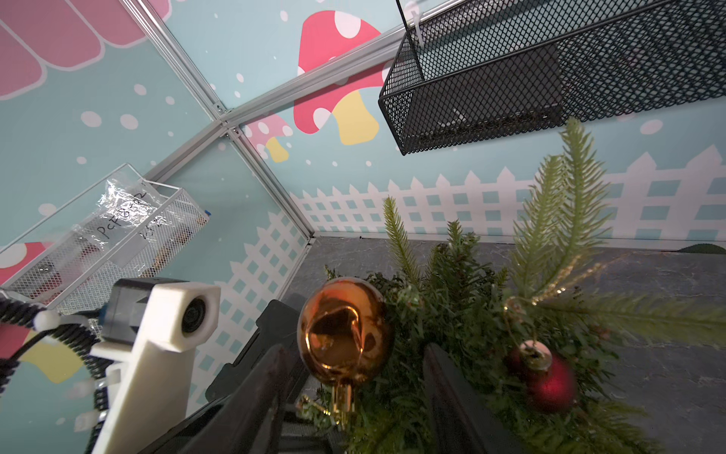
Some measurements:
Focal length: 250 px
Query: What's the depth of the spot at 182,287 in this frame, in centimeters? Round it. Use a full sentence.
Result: The distance between the lens and the spot at 182,287 is 14 centimeters.
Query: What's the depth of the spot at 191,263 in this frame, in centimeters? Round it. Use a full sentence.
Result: The distance between the lens and the spot at 191,263 is 63 centimeters.
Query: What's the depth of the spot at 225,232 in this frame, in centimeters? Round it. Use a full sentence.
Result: The distance between the lens and the spot at 225,232 is 70 centimeters.
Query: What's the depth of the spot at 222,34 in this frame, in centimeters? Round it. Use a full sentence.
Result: The distance between the lens and the spot at 222,34 is 54 centimeters.
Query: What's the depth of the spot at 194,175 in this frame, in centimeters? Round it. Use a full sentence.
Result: The distance between the lens and the spot at 194,175 is 64 centimeters.
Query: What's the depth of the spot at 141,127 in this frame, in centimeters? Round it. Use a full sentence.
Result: The distance between the lens and the spot at 141,127 is 56 centimeters.
